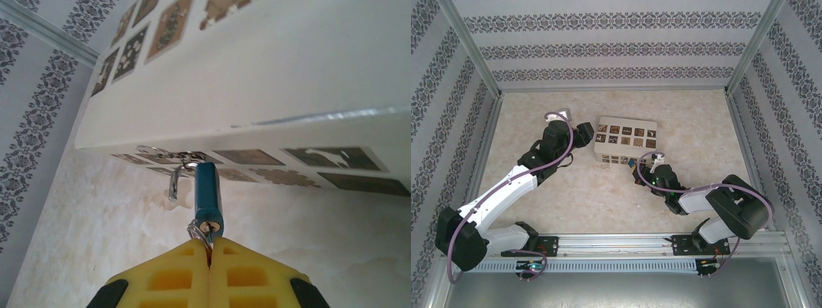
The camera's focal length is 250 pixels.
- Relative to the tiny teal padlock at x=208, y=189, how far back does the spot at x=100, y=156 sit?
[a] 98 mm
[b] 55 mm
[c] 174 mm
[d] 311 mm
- [d] 311 mm
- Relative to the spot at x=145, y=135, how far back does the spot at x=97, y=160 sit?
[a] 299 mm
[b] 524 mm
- [a] 299 mm
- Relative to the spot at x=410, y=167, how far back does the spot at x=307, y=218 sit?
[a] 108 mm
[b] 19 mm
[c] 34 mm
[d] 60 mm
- [d] 60 mm
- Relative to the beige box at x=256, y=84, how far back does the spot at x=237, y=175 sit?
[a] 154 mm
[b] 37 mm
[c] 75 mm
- [c] 75 mm
